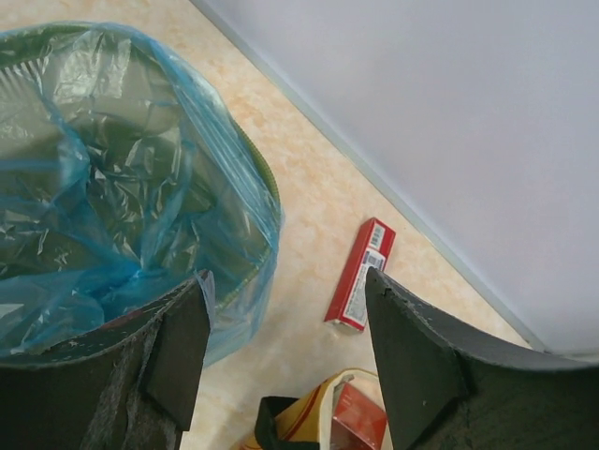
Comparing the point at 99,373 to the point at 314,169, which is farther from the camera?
the point at 314,169

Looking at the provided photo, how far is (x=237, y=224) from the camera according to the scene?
276mm

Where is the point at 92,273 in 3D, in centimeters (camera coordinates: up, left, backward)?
(-3.2, 14.9, -26.1)

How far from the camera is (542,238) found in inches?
22.05

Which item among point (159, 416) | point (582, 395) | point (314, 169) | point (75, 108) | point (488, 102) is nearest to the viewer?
point (582, 395)

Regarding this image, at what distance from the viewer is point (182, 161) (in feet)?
1.029

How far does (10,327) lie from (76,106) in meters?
0.168

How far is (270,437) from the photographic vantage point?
1.017ft

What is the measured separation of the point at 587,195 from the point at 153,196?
0.533m

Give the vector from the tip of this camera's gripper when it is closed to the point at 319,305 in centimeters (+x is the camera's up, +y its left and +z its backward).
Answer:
(-9.9, -3.5, -42.0)

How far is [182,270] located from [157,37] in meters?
0.549

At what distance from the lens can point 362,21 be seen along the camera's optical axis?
1.786 ft

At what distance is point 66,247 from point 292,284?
35.4 centimetres

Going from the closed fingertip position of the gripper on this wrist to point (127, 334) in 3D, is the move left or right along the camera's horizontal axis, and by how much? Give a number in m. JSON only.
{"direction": "left", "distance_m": 0.035}

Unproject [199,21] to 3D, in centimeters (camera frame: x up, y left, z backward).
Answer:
(40.2, 19.4, -70.7)

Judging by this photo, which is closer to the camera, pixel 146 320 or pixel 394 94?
pixel 146 320

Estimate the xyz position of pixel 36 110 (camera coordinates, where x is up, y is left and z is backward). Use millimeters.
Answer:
(88, 198, -272)

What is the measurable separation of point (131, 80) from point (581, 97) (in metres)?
0.478

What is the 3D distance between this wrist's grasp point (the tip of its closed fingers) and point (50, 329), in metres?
0.162

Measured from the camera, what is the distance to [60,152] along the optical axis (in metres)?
0.276

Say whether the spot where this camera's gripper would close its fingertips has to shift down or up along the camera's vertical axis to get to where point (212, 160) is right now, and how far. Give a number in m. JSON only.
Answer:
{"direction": "up", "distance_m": 0.073}

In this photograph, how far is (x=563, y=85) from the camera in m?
0.425

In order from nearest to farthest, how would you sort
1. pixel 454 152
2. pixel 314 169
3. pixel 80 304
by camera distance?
pixel 80 304 < pixel 454 152 < pixel 314 169

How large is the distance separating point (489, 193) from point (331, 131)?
0.300 metres

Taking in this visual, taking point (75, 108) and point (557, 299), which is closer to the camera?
point (75, 108)

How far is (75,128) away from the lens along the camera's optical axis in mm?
284

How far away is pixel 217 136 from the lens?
27.7 centimetres
